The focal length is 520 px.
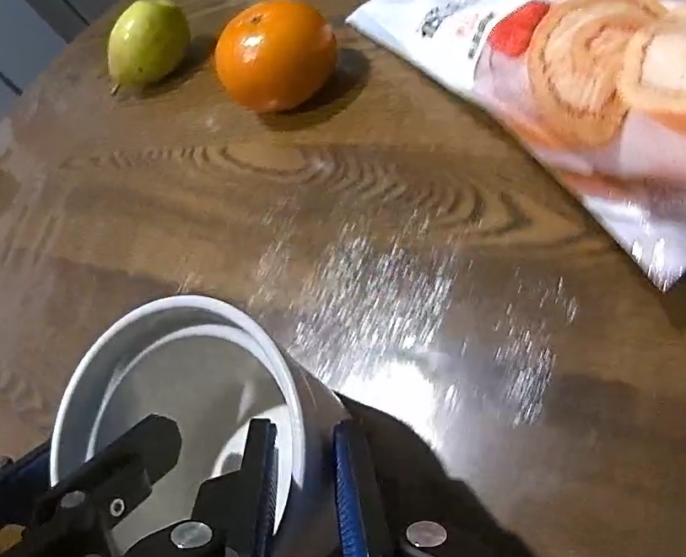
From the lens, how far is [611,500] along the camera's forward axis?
0.13m

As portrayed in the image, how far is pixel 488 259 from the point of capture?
182mm

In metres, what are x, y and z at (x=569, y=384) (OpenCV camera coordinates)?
(0.072, 0.032, 0.151)

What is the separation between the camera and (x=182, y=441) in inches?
6.39

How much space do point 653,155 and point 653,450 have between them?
8.5 centimetres

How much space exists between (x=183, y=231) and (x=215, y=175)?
0.03 m

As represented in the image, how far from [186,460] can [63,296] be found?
6.24 inches

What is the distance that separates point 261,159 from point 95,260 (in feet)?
0.37

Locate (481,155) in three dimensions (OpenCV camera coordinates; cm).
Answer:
(5.7, -5.0, 20.4)

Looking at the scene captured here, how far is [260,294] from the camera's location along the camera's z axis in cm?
21.3

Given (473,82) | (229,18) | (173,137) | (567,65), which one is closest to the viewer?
(567,65)

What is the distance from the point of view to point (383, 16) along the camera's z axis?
247 millimetres

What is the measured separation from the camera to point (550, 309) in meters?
0.17

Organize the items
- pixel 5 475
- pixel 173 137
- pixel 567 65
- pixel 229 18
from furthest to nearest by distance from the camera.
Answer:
pixel 229 18, pixel 173 137, pixel 567 65, pixel 5 475

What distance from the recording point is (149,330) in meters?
0.15

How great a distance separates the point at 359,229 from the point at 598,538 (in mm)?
144

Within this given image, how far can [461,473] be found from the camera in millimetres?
151

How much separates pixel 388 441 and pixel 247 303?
3.34 inches

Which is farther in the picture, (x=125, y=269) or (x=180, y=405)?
(x=125, y=269)

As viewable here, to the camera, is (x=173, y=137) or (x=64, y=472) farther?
(x=173, y=137)

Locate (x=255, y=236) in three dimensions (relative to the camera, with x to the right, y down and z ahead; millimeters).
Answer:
(-39, -19, 230)

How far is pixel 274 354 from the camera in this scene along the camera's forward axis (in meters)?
0.12

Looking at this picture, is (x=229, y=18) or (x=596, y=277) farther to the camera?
(x=229, y=18)
